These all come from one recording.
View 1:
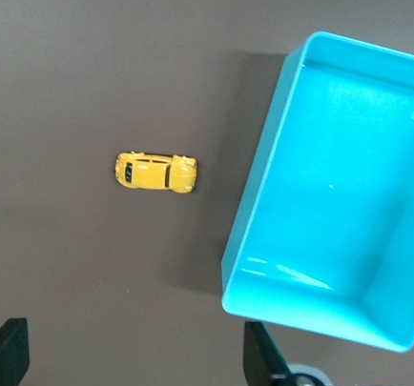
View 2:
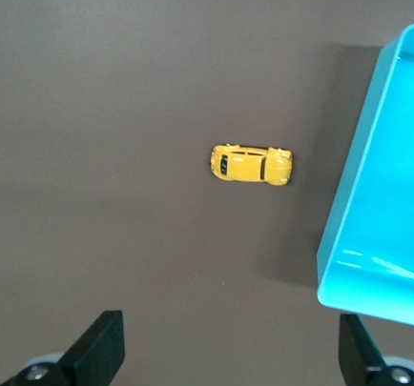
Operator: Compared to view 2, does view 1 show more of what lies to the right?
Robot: Yes
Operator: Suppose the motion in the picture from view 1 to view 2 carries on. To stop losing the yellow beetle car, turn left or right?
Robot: Right
